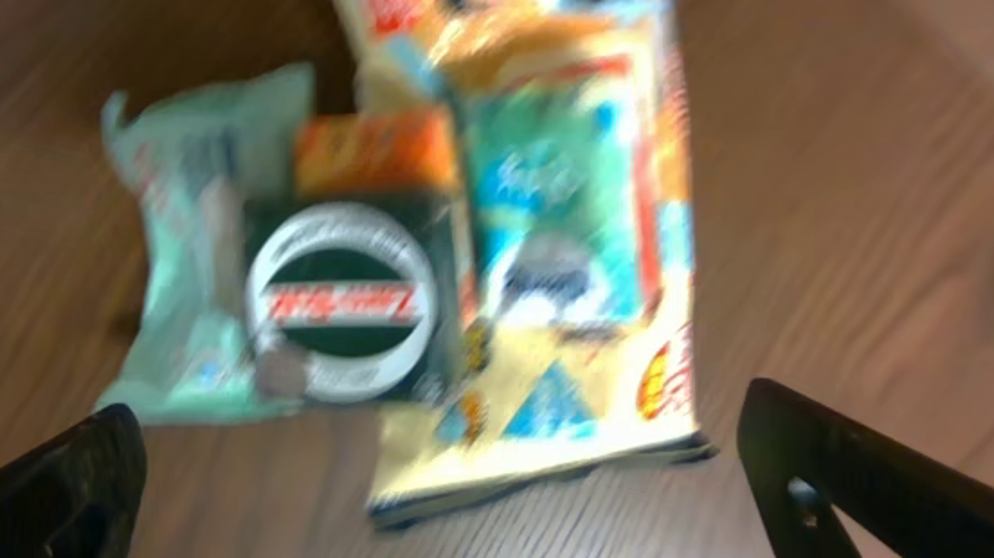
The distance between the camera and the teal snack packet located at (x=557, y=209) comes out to 0.19 m.
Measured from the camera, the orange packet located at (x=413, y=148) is 0.18 m away.
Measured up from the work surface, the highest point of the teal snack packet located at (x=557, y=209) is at 0.06 m.
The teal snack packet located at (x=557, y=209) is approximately 0.05 m in width.
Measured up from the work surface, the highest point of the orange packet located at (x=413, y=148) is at 0.06 m.
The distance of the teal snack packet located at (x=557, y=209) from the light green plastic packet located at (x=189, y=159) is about 0.12 m.
